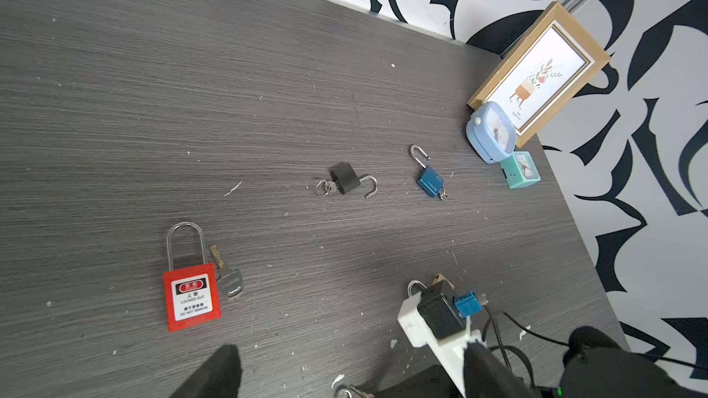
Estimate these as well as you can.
If a laser pointer's dot moved from the black padlock at (345, 178) to the red padlock at (191, 295) on a screen displaying this picture, would it travel left or right? left
If this photo were flipped vertically, which side of the black padlock at (345, 178) would the red padlock at (191, 295) appear on, right or left? left
Turn the image a quarter turn anticlockwise: which of the black padlock at (345, 178) or the red padlock at (191, 295) is then nearer the right-hand edge? the red padlock
